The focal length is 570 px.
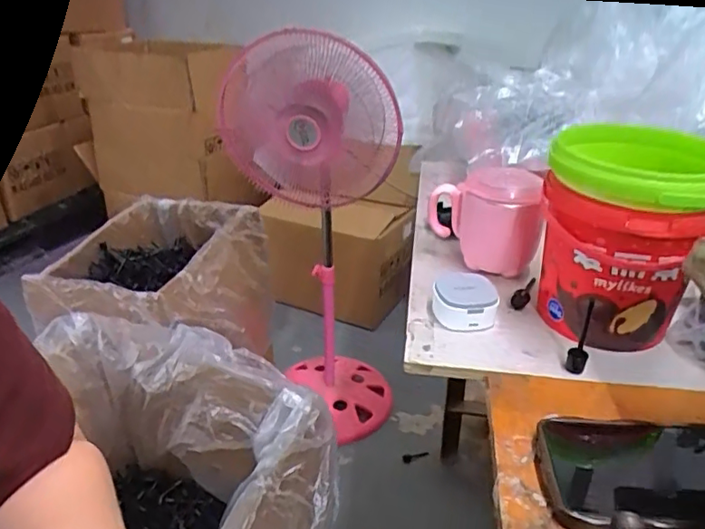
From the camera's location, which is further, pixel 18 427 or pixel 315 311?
pixel 315 311

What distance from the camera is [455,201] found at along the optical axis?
58.4cm

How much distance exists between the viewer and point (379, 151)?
3.739ft

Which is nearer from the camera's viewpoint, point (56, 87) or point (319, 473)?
point (319, 473)

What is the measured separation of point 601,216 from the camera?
0.420 m

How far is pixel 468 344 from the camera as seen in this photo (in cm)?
48.0

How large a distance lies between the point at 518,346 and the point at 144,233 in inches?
44.92

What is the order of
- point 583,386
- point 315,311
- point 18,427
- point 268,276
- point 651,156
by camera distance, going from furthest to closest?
point 315,311, point 268,276, point 651,156, point 583,386, point 18,427

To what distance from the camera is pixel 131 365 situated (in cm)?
84.0

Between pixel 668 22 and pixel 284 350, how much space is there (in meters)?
1.276

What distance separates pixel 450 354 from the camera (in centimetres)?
45.7

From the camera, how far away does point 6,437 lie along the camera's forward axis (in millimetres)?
258

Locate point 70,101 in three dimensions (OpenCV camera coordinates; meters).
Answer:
(-1.070, -0.617, 2.167)

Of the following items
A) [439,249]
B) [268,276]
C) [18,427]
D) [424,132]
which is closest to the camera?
[18,427]

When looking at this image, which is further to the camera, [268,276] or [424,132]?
[424,132]

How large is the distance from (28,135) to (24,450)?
233.7cm

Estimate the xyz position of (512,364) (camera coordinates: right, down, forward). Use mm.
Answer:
(125, 78, 446)

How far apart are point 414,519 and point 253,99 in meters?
0.866

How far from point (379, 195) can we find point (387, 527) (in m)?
0.884

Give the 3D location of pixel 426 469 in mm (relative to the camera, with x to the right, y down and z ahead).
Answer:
(157, 435, 1211)

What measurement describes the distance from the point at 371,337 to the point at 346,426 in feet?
1.198

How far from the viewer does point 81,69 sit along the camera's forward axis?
1785 millimetres

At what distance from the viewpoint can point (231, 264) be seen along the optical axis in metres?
1.246
